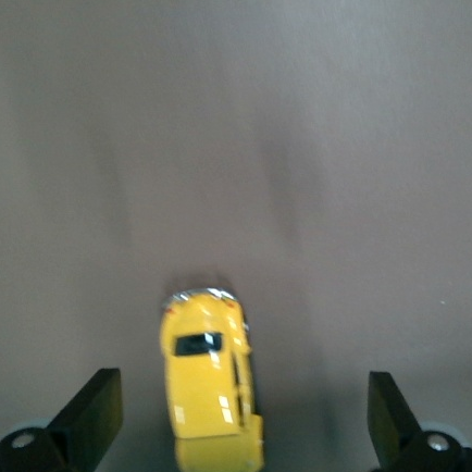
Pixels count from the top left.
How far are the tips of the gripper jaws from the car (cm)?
The gap is 6.2 cm.

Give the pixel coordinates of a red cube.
I don't see a red cube.

